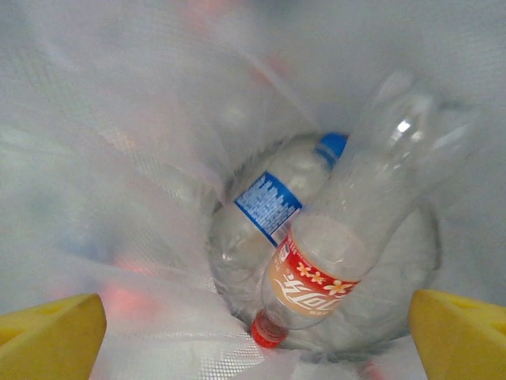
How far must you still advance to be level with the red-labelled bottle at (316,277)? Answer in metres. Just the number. 0.103
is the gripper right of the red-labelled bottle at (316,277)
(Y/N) N
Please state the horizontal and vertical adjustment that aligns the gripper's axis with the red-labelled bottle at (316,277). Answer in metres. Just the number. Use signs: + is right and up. (0.044, -0.078)
